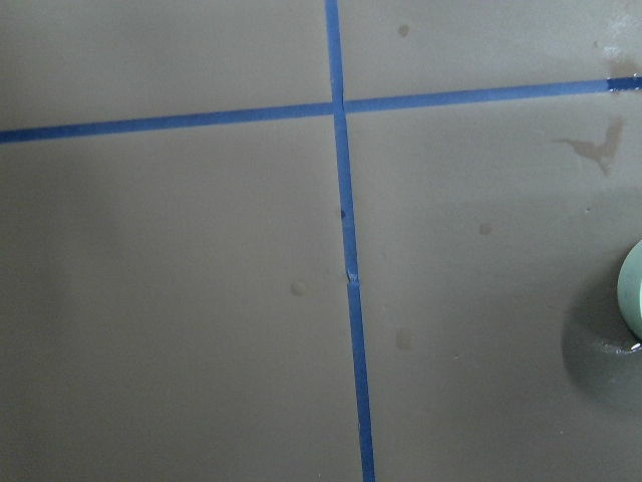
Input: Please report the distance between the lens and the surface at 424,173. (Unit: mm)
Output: 364 millimeters from the camera.
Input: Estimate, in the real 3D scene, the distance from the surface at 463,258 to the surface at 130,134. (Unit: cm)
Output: I'd say 27.7 centimeters.
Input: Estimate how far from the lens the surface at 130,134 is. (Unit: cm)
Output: Depth: 36.2 centimeters.
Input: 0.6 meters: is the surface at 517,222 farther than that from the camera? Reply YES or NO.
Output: NO
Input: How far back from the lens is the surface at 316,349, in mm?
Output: It's roughly 368 millimeters from the lens.
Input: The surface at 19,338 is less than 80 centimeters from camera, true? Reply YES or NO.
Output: YES
